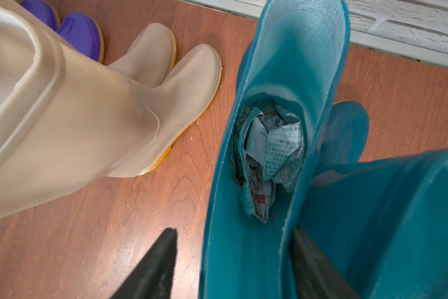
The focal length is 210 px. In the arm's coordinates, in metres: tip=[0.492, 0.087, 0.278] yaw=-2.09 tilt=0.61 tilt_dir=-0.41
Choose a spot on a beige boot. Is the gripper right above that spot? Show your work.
Beige boot: pixel (52, 122)
Going straight down, the gripper lands at: (247, 176)
Offset right in the image ≈ -0.124 m
Offset up in the image ≈ 0.054 m
Image right, in the arm's axes = (cos(yaw), sin(yaw)) = (cos(-2.09), sin(-2.09)) = (-0.496, -0.868)
Image up, in the arm's axes = (-sin(yaw), cos(yaw)) = (0.868, -0.496)
Move = offset right · image right + offset up · image up = -0.124 · (-0.496, -0.868) + 0.054 · (0.868, -0.496) = (0.108, 0.081) m
New position = tip + move = (0.492, 0.087) + (0.108, 0.081) = (0.600, 0.168) m
Distance to move = √(0.108² + 0.081²) = 0.135 m
Lined up (within 0.02 m)? 0.135 ≥ 0.02, so no
